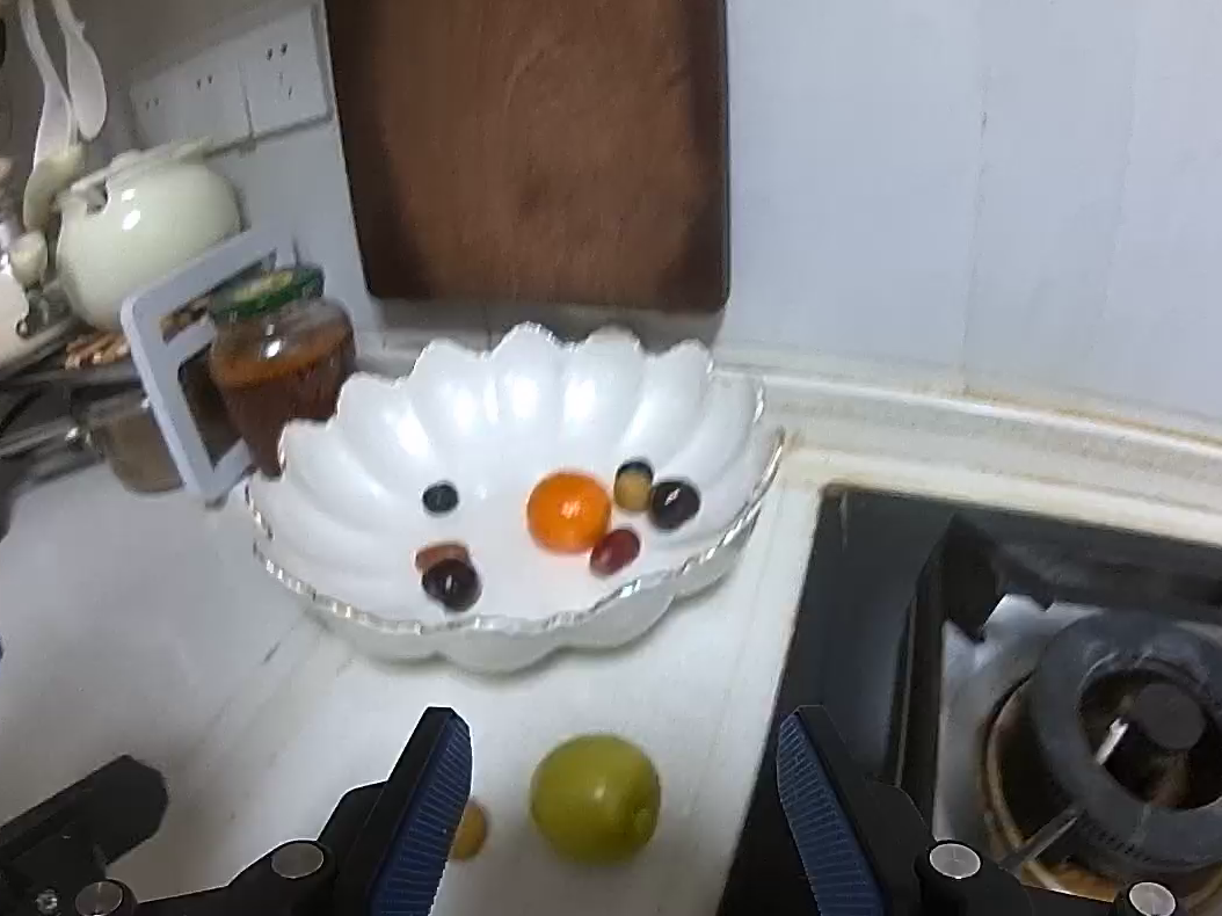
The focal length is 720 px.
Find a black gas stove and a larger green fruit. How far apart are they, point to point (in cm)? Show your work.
Black gas stove: at (938, 618), depth ≈ 26.9 cm
Larger green fruit: at (597, 785), depth ≈ 23.0 cm
Difference across the image ≈ 14.5 cm
Depth difference = 26.9 − 23.0 = 3.9 cm
Straight-line distance = √(difference across the image² + depth difference²) = √(14.5² + 3.9²) = 15.0 cm
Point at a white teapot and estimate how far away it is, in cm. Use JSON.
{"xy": [133, 220], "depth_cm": 39.1}
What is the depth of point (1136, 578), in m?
0.271
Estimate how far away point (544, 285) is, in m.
0.443
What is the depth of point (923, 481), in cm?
42.3
